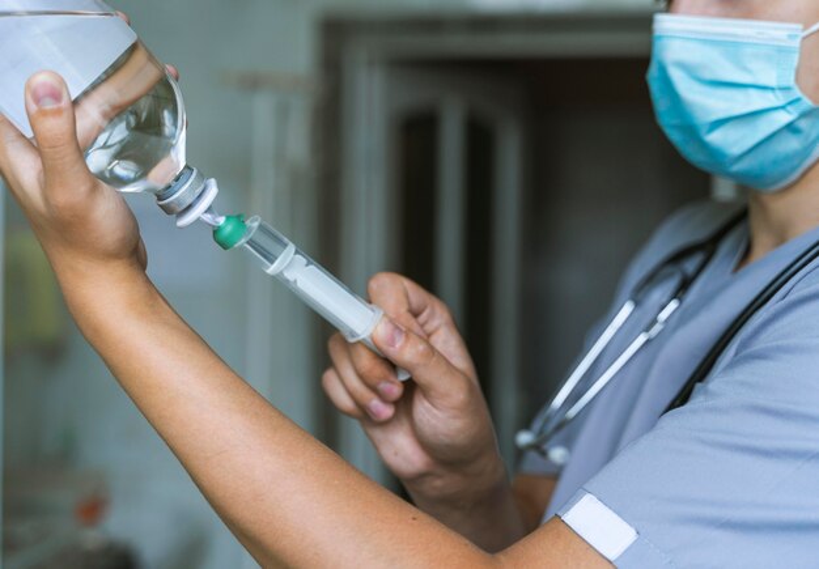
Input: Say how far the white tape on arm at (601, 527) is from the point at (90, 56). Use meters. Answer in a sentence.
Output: The direct distance between the white tape on arm at (601, 527) and the point at (90, 56) works out to 0.55 meters.
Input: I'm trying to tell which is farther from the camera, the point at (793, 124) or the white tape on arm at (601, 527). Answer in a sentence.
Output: Between the point at (793, 124) and the white tape on arm at (601, 527), the greater distance from the camera belongs to the point at (793, 124).
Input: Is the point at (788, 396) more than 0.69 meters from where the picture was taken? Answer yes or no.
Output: Yes.
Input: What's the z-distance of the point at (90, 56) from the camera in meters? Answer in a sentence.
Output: The depth of the point at (90, 56) is 1.24 meters.
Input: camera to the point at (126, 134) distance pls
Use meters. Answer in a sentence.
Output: The camera's distance to the point at (126, 134) comes out to 1.27 meters.
